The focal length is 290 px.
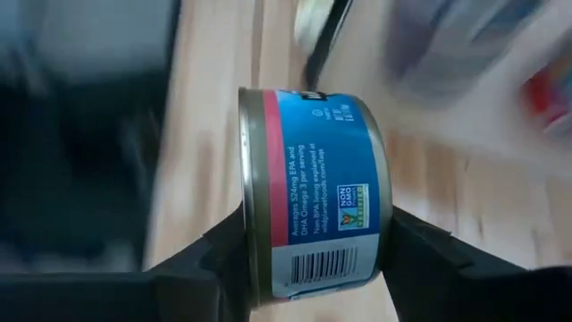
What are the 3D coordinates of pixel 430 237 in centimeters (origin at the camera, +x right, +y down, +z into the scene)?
(3.6, 1.9, 7.4)

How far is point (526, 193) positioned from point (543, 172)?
33 millimetres

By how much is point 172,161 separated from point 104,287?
0.404m

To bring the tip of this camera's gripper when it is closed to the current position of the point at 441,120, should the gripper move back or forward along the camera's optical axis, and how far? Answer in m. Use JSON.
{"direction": "forward", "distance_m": 0.254}

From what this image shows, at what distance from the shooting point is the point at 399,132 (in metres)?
0.369

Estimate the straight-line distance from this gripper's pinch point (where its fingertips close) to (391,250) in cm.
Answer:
3.0

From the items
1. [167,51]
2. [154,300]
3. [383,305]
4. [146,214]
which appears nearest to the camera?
[154,300]

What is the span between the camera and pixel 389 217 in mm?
87

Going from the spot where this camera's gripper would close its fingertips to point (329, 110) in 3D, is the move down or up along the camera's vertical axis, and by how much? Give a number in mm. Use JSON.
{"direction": "up", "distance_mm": 35}

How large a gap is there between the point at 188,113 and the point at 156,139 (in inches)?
2.36

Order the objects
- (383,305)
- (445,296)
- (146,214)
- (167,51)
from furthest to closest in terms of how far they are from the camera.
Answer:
(167,51) > (146,214) > (383,305) > (445,296)

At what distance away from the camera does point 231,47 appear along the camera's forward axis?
44.0cm

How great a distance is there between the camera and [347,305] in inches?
13.09

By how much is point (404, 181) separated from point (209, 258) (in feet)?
1.086

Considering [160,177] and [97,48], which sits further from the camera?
[97,48]

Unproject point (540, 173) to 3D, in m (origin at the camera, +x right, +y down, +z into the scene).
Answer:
(0.290, 0.013, 0.331)

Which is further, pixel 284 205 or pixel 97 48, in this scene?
pixel 97 48

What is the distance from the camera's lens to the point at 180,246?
38.1cm

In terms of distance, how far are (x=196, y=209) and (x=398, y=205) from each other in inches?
10.23

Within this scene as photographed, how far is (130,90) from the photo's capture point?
450 mm

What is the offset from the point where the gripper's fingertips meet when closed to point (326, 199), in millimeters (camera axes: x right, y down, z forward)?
(0, -8, -29)

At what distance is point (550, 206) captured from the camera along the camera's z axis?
32.2 centimetres

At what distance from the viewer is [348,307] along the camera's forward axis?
33.2 centimetres

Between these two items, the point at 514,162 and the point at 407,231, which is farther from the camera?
the point at 514,162

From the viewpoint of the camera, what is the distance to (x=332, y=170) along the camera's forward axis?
0.268 feet

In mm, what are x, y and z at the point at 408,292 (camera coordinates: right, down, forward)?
(33, 36, 79)

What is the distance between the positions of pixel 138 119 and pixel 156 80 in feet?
0.223
